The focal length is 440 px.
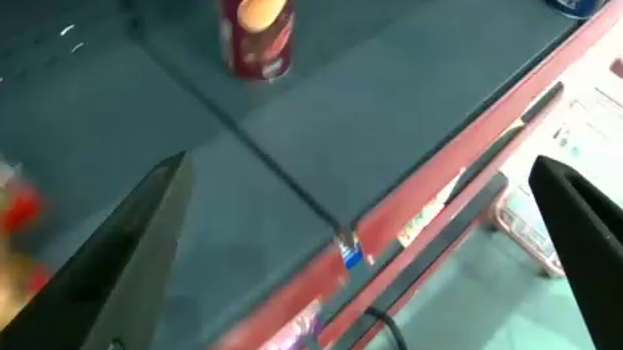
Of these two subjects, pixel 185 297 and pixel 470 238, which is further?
pixel 470 238

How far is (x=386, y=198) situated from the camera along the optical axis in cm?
37.0

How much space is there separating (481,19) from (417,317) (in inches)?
35.36

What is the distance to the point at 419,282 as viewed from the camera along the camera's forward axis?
1.203m

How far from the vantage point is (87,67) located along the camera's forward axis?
1.411 feet

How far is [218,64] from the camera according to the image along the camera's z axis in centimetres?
45.4

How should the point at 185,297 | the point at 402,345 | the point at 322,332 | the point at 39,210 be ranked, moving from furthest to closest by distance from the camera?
the point at 402,345, the point at 322,332, the point at 39,210, the point at 185,297

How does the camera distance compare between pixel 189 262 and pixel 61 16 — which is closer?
pixel 189 262

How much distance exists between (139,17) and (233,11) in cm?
13.1

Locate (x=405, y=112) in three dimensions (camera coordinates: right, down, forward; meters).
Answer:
(0.094, -0.061, 0.429)

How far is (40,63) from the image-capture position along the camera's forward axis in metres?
0.401

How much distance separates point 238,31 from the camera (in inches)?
14.86

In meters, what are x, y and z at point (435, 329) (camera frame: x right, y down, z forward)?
(0.350, 0.431, 1.187)

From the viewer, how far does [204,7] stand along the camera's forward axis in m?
0.486

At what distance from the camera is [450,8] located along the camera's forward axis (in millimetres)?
535

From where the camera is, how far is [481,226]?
4.410 feet

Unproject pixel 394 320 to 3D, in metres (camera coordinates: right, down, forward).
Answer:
(0.233, 0.401, 1.181)

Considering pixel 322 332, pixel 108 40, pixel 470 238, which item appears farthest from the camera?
pixel 470 238

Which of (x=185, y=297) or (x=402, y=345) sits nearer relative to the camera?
(x=185, y=297)

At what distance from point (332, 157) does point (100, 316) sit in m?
0.324

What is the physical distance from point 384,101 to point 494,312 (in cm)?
102.2

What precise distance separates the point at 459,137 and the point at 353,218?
0.140 metres

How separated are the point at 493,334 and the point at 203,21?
44.51 inches
